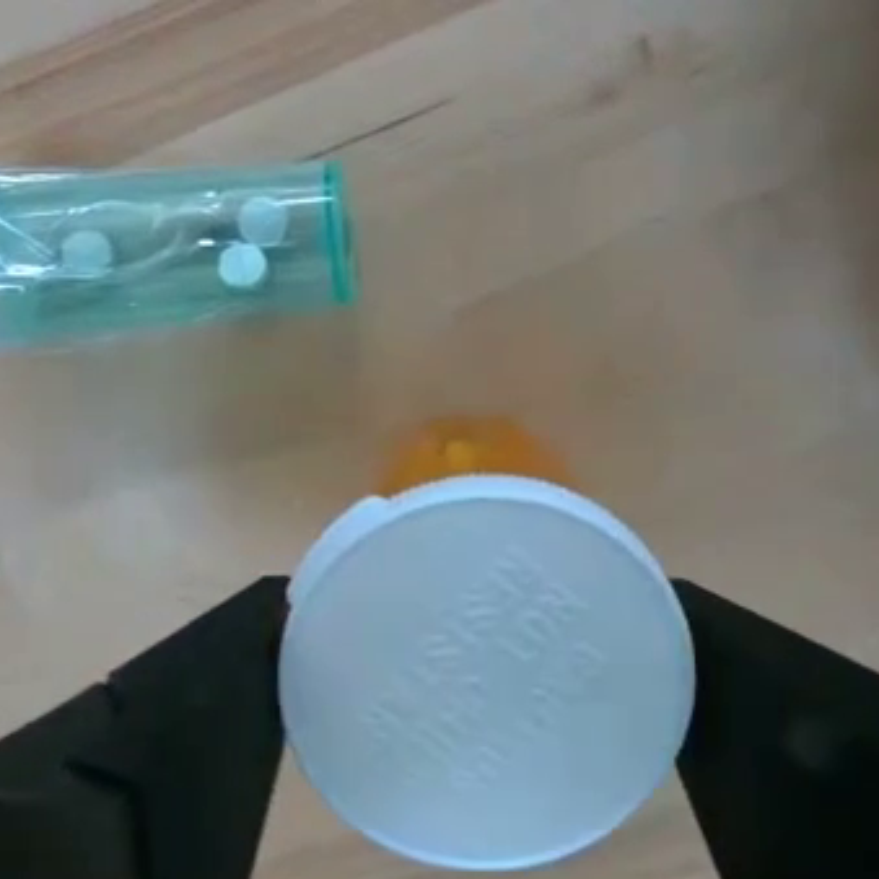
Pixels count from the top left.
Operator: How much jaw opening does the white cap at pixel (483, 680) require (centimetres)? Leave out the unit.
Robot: 4.5
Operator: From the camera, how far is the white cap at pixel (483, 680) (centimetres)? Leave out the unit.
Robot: 9.3
